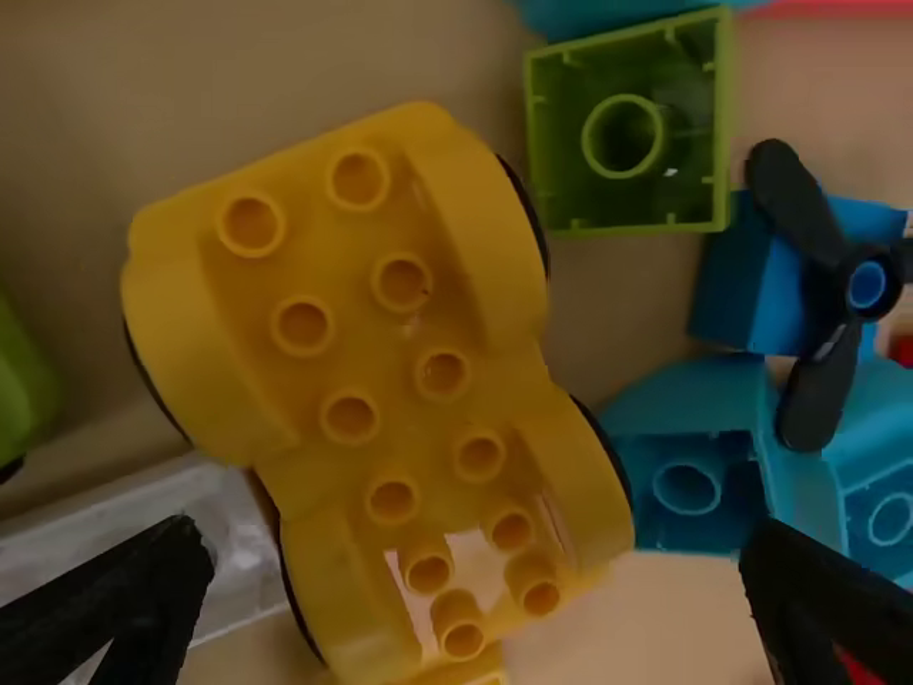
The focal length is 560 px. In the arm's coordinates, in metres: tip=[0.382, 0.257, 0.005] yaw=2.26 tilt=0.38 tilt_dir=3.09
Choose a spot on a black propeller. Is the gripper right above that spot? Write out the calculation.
Black propeller: pixel (816, 321)
Going straight down, the gripper lands at: (471, 550)
Gap right in the picture ~ 0.073 m
Gap up in the picture ~ 0.036 m
Picture right, in the arm's axes = (cos(yaw), sin(yaw)) = (cos(2.26), sin(2.26)) = (-0.636, 0.772)
Picture up, in the arm's axes = (-sin(yaw), cos(yaw)) = (-0.772, -0.636)
Move = gap right * picture right + gap up * picture up = 0.073 * (-0.636, 0.772) + 0.036 * (-0.772, -0.636) = (-0.074, 0.033) m
Target = tip + move = (0.382, 0.257) + (-0.074, 0.033) = (0.308, 0.290) m
Length of the move = sqrt((-0.074)**2 + 0.033**2) = 0.081 m
Lined up (within 0.02 m)? 0.081 >= 0.02, so no
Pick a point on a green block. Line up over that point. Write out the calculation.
Green block: pixel (628, 127)
Going straight down, the gripper lands at: (471, 550)
Gap right in the picture ~ 0.031 m
Gap up in the picture ~ 0.072 m
Picture right, in the arm's axes = (cos(yaw), sin(yaw)) = (cos(2.26), sin(2.26)) = (-0.636, 0.772)
Picture up, in the arm's axes = (-sin(yaw), cos(yaw)) = (-0.772, -0.636)
Move = gap right * picture right + gap up * picture up = 0.031 * (-0.636, 0.772) + 0.072 * (-0.772, -0.636) = (-0.075, -0.022) m
Target = tip + move = (0.382, 0.257) + (-0.075, -0.022) = (0.307, 0.235) m
Length of the move = sqrt((-0.075)**2 + (-0.022)**2) = 0.078 m
Already lined up (within 0.02 m)? 0.078 >= 0.02, so no
